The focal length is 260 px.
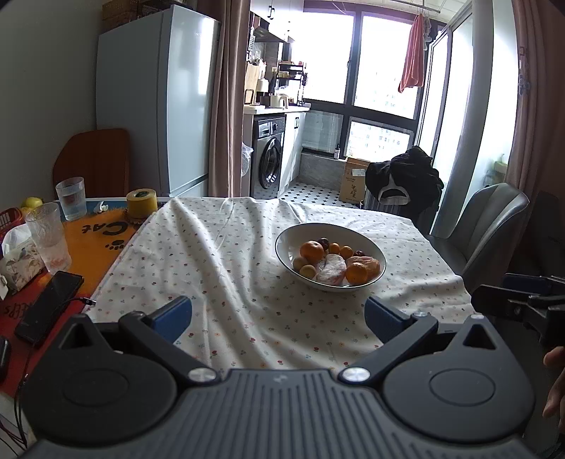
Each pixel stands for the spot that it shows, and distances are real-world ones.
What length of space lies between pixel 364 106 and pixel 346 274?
279.0cm

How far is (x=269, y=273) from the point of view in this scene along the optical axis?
46.3cm

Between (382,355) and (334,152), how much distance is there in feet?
10.31

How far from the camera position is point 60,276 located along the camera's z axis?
0.36 m

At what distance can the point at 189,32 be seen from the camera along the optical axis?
2.792 ft

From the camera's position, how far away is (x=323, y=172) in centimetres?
300.0

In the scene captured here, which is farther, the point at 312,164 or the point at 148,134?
the point at 312,164

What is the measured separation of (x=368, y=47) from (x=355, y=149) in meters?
1.26

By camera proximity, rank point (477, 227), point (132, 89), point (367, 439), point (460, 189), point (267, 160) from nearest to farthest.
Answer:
point (367, 439) → point (132, 89) → point (477, 227) → point (460, 189) → point (267, 160)

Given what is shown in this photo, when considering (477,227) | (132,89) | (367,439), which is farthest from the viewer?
(477,227)

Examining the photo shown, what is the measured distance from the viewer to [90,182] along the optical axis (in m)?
0.97

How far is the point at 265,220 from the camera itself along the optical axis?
0.62 m

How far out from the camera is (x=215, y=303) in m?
0.39

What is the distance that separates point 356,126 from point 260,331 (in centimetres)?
297.3

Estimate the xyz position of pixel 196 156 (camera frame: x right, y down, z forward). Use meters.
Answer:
(-0.420, -0.400, 1.251)

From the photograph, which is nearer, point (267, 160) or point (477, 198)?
point (477, 198)

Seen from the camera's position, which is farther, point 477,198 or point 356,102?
point 356,102

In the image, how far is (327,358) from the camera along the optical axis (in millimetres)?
320

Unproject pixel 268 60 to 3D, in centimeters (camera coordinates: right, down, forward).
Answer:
(-12.2, -204.6, 257.6)

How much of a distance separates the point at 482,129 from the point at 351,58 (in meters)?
1.98

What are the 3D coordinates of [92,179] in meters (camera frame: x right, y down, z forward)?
(-0.858, -0.257, 0.968)

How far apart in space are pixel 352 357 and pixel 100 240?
55.3 cm

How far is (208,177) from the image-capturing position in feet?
4.61
